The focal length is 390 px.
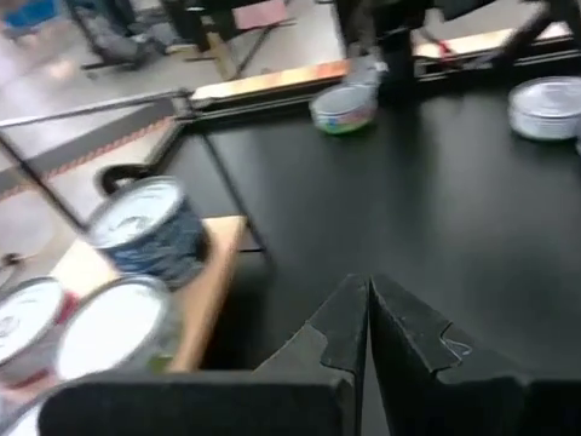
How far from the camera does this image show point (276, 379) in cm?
3.5

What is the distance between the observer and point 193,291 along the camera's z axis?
33.7 centimetres

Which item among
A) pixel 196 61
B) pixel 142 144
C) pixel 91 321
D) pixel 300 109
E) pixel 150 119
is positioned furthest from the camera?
pixel 196 61

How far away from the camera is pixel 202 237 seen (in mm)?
353

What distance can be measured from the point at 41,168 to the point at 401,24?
3037 millimetres

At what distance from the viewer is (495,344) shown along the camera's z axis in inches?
10.49

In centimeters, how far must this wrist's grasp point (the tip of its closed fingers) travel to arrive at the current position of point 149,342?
21.1

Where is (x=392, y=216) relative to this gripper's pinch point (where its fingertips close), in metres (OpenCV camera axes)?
(0.083, -0.022, 0.283)

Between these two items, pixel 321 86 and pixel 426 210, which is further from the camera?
pixel 321 86

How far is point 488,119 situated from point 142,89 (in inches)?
139.03

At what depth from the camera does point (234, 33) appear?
3604 millimetres

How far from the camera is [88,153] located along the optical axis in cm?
286.0

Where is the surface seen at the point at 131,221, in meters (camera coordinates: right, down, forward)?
(-0.126, 0.003, 0.328)

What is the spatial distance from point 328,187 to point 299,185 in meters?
0.04

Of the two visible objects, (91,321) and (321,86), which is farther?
(321,86)

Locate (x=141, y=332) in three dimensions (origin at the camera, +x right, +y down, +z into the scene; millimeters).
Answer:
(-101, 78, 278)

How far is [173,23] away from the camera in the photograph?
3.81 meters

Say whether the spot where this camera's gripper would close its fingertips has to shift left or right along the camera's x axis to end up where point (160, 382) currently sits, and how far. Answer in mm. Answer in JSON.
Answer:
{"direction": "left", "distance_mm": 33}

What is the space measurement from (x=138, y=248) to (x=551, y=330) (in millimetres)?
310

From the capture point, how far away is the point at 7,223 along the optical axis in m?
2.46

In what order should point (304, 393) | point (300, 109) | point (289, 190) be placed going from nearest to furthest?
point (304, 393) → point (289, 190) → point (300, 109)

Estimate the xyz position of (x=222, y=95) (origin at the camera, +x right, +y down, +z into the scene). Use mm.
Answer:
(-121, -222, 726)

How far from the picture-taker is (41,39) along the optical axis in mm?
5050

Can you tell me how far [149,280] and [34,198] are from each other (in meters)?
2.72

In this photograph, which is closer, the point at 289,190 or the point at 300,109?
the point at 289,190

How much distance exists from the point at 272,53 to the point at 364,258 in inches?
124.27

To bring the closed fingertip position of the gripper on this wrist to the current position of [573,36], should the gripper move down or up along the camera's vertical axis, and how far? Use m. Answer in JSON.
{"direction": "up", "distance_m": 0.152}
